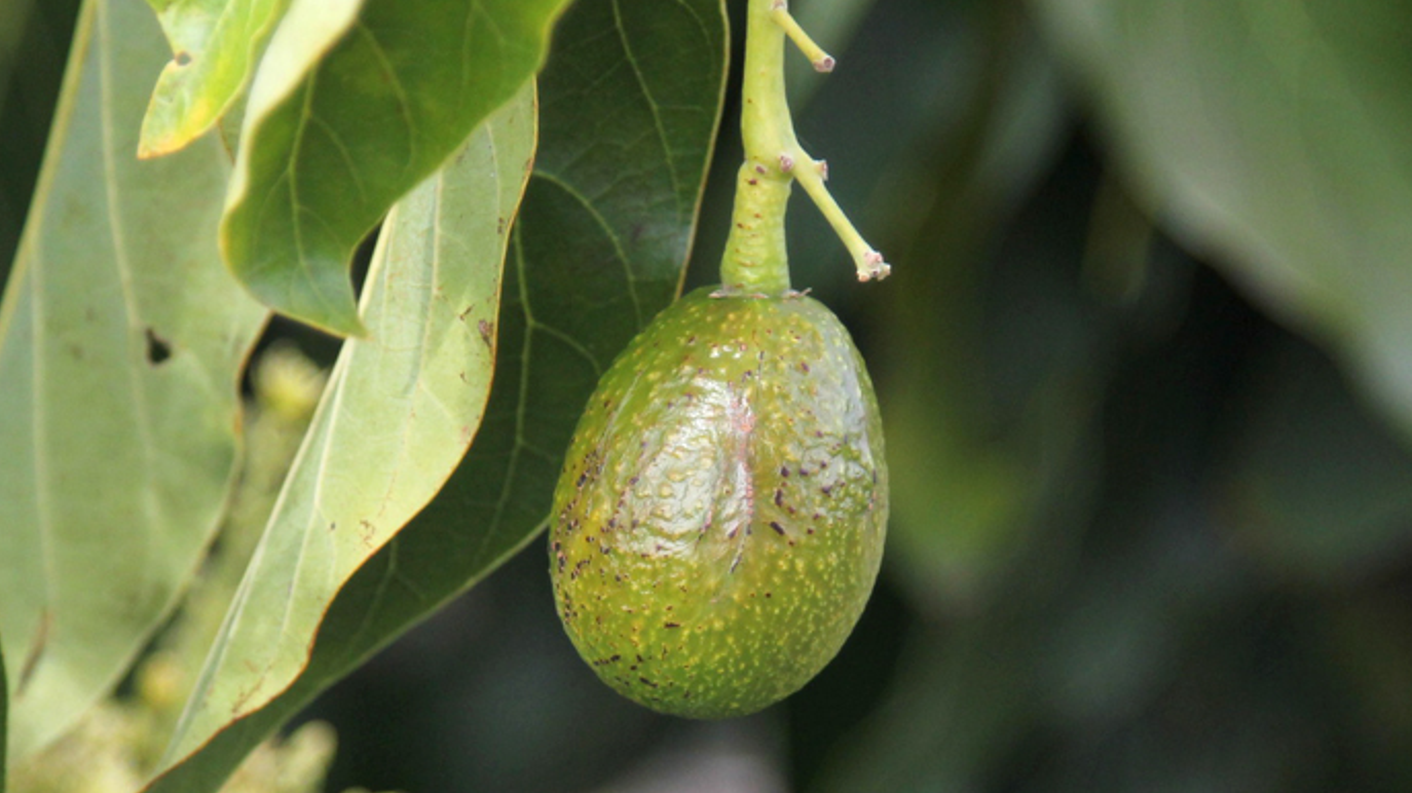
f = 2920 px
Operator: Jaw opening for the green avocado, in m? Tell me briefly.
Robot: Maybe 0.046 meters.
